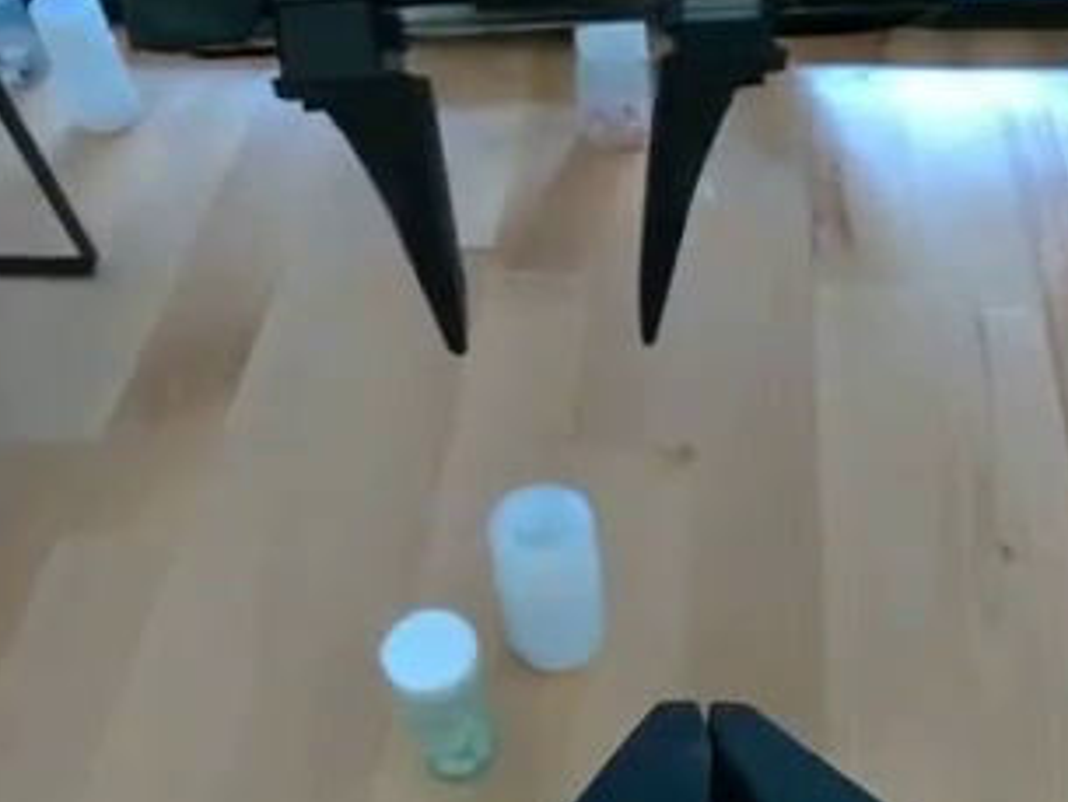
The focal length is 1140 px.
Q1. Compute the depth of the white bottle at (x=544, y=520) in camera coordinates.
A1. approx. 0.343 m

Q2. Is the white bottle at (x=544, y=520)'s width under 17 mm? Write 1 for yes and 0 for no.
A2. 0

